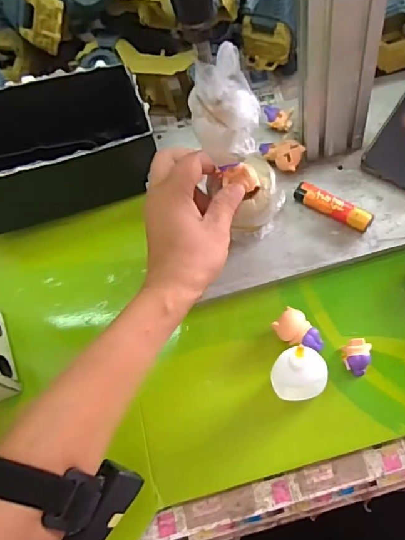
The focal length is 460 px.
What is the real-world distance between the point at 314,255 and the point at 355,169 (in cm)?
11.0

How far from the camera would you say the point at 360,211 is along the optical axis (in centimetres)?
42.8

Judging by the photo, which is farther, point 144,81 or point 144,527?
point 144,81

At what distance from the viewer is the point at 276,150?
0.465 meters

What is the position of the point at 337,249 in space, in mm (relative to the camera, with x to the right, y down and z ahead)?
(130, -18, 422)

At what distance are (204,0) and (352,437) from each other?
32.6 cm

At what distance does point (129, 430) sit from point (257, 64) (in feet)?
1.315

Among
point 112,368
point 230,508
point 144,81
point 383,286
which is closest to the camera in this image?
point 112,368

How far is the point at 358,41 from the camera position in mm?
369

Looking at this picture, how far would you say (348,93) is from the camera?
0.412 m

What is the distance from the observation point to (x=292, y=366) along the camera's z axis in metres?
0.326

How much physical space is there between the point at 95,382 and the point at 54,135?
308 mm

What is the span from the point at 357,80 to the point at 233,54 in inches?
5.62

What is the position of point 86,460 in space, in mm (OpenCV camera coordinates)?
(-73, 126, 306)

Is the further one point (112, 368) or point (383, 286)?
point (383, 286)

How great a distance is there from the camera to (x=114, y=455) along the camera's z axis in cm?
37.7

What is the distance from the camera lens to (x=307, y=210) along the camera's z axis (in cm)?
45.4

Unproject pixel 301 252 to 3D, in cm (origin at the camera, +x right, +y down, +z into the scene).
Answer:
(9.8, -1.5, 43.0)

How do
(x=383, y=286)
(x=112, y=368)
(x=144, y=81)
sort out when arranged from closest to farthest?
(x=112, y=368)
(x=383, y=286)
(x=144, y=81)

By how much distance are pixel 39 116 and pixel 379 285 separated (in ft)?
1.225

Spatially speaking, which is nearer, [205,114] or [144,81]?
[205,114]

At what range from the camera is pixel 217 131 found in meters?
0.331

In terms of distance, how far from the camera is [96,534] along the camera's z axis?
329 millimetres
